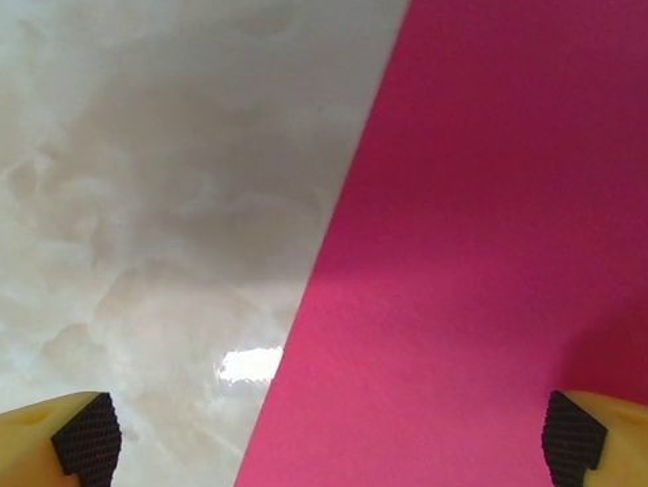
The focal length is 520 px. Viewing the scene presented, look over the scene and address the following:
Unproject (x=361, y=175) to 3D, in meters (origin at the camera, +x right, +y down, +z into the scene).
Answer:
(0.007, -0.013, 0.096)

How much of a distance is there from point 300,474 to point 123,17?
10.7cm

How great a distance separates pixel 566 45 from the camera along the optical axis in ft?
0.259

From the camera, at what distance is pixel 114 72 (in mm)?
103

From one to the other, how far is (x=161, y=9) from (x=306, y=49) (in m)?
0.030

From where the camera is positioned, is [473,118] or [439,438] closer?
[473,118]

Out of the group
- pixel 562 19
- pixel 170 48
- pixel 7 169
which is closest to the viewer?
pixel 562 19

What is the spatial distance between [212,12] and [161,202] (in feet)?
0.132

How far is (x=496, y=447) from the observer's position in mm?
107

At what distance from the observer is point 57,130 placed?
0.112 meters

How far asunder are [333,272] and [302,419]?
1.49 inches

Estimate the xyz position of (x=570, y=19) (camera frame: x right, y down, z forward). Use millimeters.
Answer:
(38, -34, 77)

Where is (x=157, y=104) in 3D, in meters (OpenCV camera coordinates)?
(-0.033, -0.028, 0.103)

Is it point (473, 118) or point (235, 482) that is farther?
point (235, 482)

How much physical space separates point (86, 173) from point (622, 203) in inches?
4.16

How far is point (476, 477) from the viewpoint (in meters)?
0.111

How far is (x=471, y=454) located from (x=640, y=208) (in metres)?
0.060

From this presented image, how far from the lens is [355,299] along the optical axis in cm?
10.5

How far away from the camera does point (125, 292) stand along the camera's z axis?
122 mm

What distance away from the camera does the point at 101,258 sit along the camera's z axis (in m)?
0.121

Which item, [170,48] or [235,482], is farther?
[235,482]

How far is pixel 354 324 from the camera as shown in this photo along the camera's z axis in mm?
107

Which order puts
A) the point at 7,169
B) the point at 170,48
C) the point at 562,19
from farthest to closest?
the point at 7,169 > the point at 170,48 > the point at 562,19
